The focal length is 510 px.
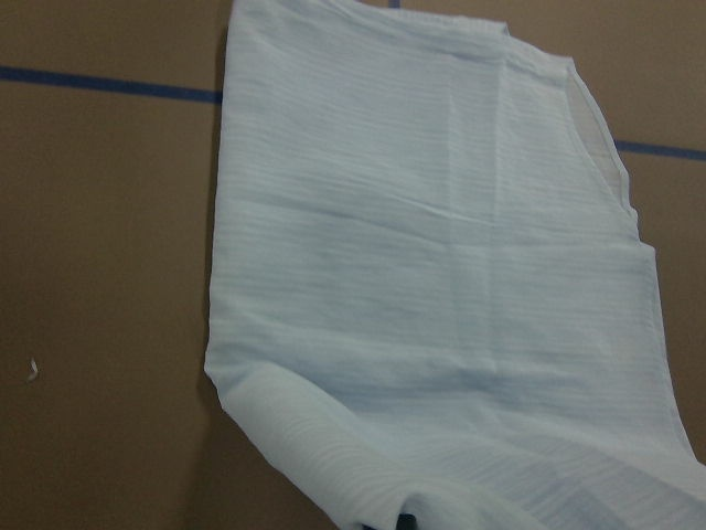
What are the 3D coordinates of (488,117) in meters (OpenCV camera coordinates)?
(0.114, -0.127, 0.434)

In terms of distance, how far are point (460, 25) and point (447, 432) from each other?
34.1 centimetres

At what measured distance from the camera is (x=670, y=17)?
522 millimetres

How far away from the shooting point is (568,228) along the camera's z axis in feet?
1.424

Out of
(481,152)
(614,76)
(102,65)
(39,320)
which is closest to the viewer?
(39,320)

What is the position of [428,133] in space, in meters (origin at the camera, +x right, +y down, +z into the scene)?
(0.061, -0.110, 0.417)

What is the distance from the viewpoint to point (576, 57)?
18.81 inches

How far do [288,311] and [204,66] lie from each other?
0.639 ft

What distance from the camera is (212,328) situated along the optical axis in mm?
345

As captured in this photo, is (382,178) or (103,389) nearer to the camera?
(103,389)

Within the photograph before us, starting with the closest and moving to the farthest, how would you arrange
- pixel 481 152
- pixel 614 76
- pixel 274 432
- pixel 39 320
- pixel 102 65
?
1. pixel 274 432
2. pixel 39 320
3. pixel 102 65
4. pixel 481 152
5. pixel 614 76

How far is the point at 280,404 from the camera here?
0.297 m

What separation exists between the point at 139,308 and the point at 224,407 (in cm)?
8.6

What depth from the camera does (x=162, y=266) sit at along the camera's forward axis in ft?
1.135

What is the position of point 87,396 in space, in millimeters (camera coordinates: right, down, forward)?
(-166, 80, 319)

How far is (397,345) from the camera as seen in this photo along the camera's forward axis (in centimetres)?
37.6

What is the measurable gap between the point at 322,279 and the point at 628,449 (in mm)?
273

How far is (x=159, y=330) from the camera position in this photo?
33.6cm

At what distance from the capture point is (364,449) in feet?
0.859

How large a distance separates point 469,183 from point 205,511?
1.003 ft

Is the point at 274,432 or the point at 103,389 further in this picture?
the point at 103,389

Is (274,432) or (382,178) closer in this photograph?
(274,432)

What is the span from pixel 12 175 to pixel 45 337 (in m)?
0.110
